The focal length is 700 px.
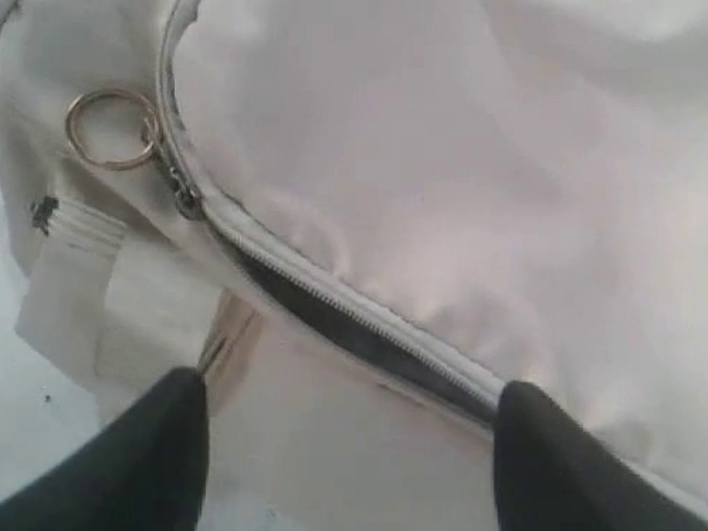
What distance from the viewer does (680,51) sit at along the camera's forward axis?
13.14 inches

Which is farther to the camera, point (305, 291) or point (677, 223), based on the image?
point (677, 223)

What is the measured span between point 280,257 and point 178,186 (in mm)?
43

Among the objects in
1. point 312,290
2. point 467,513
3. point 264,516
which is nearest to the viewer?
point 312,290

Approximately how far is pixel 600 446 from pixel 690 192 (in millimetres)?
249

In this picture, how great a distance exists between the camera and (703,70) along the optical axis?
1.083 feet

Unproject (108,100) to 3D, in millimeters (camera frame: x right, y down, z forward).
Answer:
(-82, -56, 235)

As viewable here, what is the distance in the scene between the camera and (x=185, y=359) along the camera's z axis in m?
0.248

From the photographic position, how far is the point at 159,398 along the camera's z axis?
103 mm

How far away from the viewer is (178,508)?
103 millimetres

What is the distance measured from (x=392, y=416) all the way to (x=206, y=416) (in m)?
0.133

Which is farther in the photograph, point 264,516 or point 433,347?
point 264,516

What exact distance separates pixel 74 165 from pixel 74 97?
0.023m

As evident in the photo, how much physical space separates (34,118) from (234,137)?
0.229 ft

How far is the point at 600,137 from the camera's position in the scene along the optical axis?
32.3 cm

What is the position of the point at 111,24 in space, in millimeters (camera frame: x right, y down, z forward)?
(-82, -81, 235)

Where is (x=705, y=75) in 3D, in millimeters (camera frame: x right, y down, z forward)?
(165, -89, 329)

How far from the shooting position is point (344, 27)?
10.76 inches

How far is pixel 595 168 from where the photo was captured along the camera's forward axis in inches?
12.47

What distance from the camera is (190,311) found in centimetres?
24.0

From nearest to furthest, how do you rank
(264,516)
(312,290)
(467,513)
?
(312,290), (467,513), (264,516)

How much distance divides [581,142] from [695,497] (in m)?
0.162

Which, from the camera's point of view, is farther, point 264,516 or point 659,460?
point 264,516
